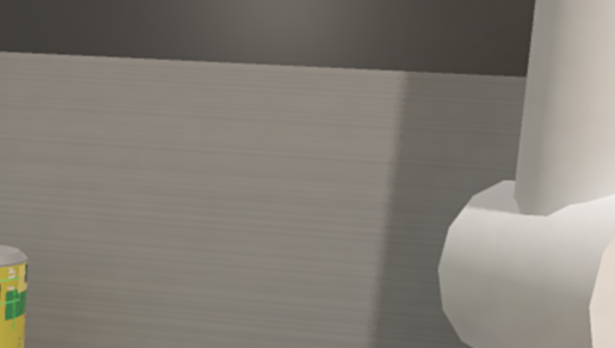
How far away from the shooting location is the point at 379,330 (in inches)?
16.37

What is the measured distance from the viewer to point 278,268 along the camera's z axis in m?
0.428

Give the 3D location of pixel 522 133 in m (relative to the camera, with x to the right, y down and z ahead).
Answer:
(0.095, -0.018, 0.322)

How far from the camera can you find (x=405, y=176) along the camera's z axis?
41.4cm

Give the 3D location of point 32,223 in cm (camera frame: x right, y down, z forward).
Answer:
(-16.4, 3.0, 45.8)

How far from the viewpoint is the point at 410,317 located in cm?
41.2

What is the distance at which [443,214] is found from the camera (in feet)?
1.343

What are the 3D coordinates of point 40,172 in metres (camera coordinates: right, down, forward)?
(-0.159, 0.000, 0.458)

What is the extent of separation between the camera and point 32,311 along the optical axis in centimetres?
45.8

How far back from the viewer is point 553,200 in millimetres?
294

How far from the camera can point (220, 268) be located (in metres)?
0.435

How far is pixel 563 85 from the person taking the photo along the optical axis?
11.65 inches
